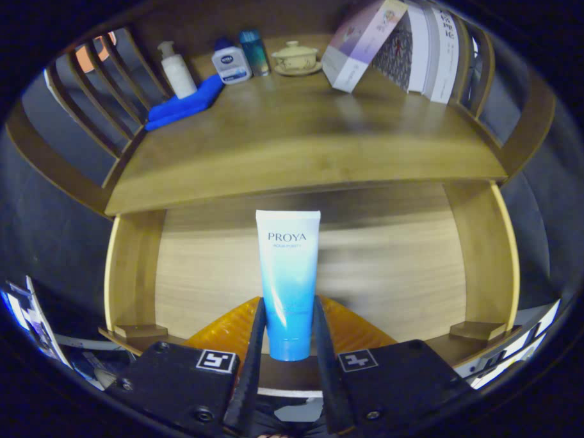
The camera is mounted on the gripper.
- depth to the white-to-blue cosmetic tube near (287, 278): 11.6 centimetres
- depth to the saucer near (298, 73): 27.5 centimetres
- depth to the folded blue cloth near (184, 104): 26.7 centimetres
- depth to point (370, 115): 21.3 centimetres
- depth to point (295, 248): 11.5 centimetres
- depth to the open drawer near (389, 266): 23.3 centimetres
